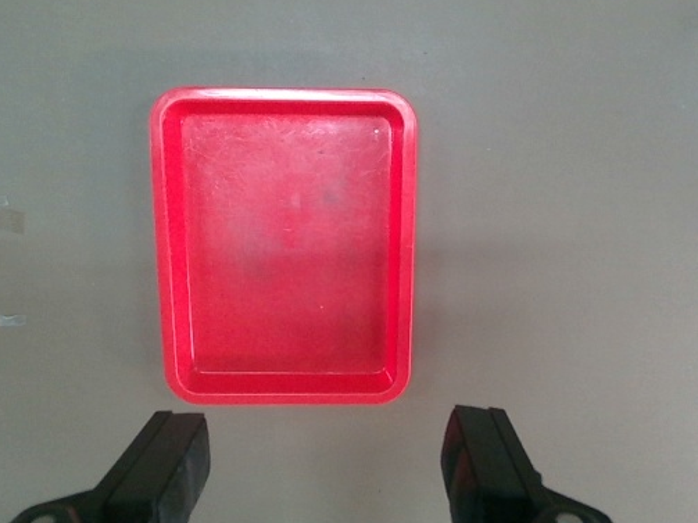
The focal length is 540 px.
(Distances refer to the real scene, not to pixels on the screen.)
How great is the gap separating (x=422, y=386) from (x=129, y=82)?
0.455m

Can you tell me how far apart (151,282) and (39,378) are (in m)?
0.175

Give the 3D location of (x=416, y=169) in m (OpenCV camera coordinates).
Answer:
(0.072, -0.097, 0.566)

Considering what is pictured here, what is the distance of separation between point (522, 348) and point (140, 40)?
52.5 centimetres

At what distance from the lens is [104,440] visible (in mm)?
633

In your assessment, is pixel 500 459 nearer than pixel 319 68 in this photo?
Yes

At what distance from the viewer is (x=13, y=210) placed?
0.576 meters

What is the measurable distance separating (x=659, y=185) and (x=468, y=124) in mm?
222

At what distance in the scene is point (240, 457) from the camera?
2.090 feet

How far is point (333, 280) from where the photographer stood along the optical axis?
1.939 ft

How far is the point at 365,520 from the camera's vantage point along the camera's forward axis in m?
0.656

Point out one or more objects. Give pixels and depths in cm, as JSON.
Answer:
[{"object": "red tray", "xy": [281, 247], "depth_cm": 58.4}]

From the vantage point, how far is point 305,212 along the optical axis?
57.5cm

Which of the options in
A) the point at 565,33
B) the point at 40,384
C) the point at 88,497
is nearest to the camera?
the point at 88,497

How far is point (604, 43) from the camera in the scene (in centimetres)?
53.8

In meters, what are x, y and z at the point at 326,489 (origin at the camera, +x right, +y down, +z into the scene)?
(-0.026, 0.272, 0.646)

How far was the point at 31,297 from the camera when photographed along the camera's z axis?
0.596m

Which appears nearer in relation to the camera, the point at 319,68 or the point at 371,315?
the point at 319,68
